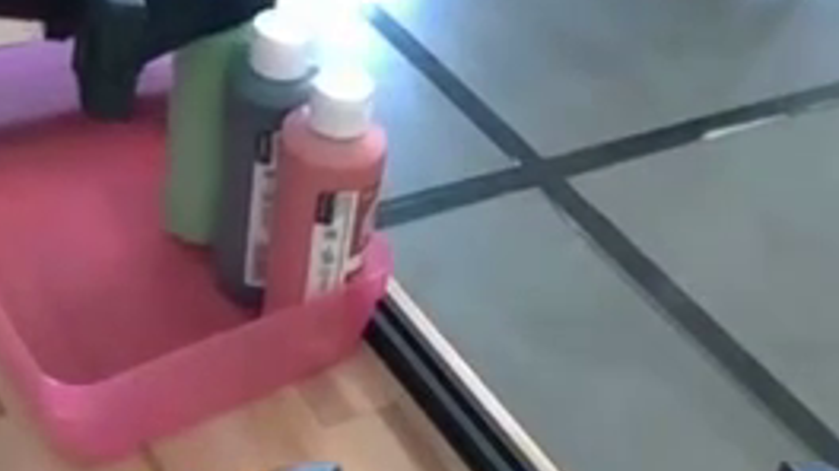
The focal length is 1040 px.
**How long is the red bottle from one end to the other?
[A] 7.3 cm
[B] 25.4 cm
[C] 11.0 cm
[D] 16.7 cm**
[C]

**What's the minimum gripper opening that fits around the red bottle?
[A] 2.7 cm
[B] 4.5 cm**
[B]

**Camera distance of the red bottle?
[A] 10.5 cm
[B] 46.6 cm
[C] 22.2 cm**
[B]

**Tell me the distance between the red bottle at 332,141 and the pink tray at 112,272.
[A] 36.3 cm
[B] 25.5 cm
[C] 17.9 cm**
[C]

